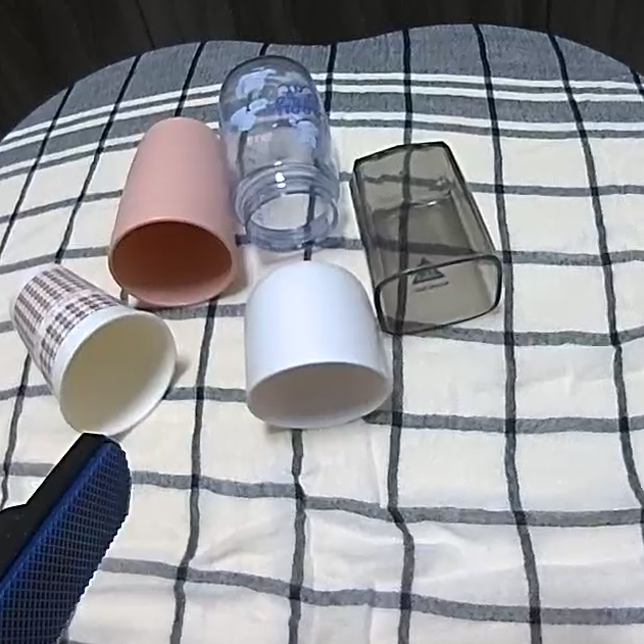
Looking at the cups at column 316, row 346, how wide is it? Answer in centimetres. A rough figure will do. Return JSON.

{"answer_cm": 7}

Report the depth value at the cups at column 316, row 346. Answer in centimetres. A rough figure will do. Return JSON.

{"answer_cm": 28}

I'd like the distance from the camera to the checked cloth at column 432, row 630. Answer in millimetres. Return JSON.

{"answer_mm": 252}

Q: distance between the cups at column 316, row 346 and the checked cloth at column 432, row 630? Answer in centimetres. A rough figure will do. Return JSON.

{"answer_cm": 14}

